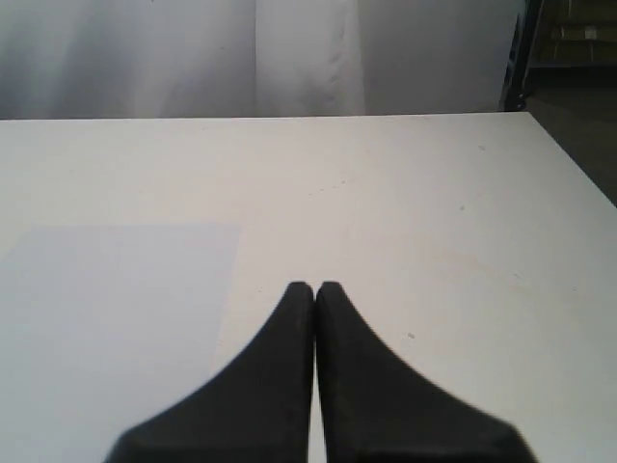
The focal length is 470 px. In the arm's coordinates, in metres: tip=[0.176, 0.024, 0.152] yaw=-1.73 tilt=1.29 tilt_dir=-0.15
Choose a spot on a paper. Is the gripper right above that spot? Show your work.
Paper: at (107, 318)
Where the gripper would land: below the image
Error right in the image ≈ -0.152 m
Error up in the image ≈ 0.166 m
Image right, in the arm's axes = (cos(yaw), sin(yaw)) = (cos(-1.73), sin(-1.73)) = (-0.159, -0.987)
Image up, in the arm's axes = (-sin(yaw), cos(yaw)) = (0.987, -0.159)
Move = error right × image right + error up × image up = -0.152 × (-0.159, -0.987) + 0.166 × (0.987, -0.159) = (0.188, 0.124) m
New position = tip + move = (0.176, 0.024) + (0.188, 0.124) = (0.364, 0.148) m
Length of the move = √(0.188² + 0.124²) = 0.225 m
Lined up (within 0.02 m)? 0.225 ≥ 0.02, so no
